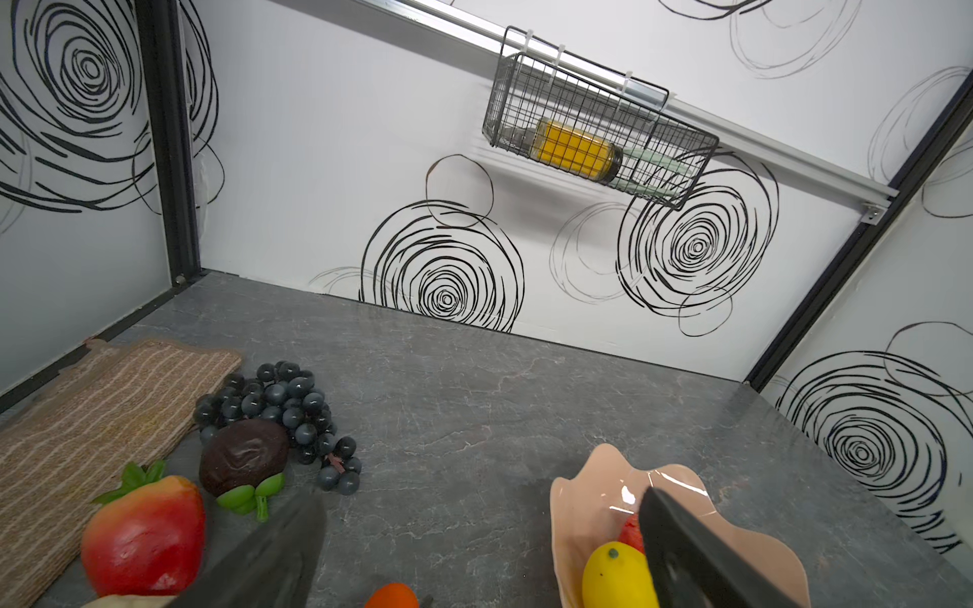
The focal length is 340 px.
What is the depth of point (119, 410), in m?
0.31
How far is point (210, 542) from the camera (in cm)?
25.2
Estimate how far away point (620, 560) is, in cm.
24.0
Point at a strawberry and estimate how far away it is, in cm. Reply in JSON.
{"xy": [143, 533], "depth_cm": 21.1}
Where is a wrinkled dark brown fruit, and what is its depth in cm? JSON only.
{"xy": [245, 454], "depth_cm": 26.2}
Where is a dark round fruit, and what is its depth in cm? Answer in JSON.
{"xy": [329, 476], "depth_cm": 29.4}
